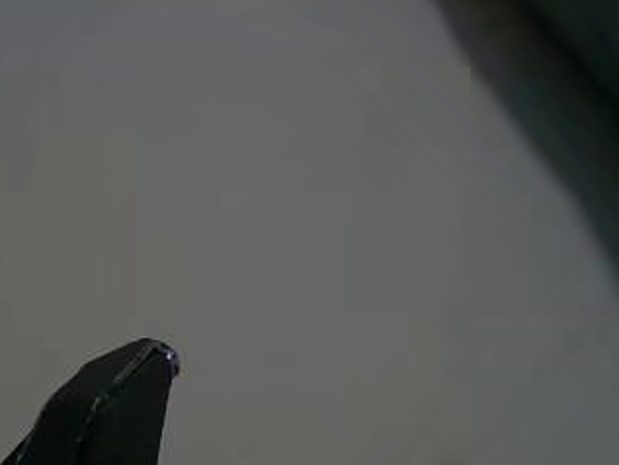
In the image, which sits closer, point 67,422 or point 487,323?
point 67,422

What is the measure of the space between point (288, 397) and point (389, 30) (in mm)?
148

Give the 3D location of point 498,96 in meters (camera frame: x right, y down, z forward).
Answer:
(0.059, -0.042, 0.247)

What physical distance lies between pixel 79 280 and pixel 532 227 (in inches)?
4.58

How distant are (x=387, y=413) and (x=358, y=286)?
3.6 centimetres

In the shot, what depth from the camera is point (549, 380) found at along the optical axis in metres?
0.18

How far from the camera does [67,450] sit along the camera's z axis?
0.258ft

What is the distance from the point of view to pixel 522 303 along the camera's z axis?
194 millimetres

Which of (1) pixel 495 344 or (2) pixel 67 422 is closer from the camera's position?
(2) pixel 67 422

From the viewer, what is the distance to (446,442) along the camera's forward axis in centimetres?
16.7

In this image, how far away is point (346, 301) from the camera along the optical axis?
0.19 meters

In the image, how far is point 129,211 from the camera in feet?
0.69

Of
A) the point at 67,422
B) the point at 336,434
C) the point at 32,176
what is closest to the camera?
the point at 67,422

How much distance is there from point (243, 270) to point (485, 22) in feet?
0.45

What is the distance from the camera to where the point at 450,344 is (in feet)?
0.61

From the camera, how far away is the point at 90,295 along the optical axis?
0.19 metres

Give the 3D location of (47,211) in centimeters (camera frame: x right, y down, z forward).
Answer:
(-6.7, -0.5, 20.8)

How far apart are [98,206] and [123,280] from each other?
0.03 meters

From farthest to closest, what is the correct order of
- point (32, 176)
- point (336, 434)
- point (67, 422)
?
point (32, 176) → point (336, 434) → point (67, 422)

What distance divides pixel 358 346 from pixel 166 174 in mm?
74

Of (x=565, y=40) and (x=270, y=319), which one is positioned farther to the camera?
(x=565, y=40)

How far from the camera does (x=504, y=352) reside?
0.603 feet

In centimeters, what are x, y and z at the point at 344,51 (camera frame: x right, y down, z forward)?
(1.2, -5.9, 26.4)
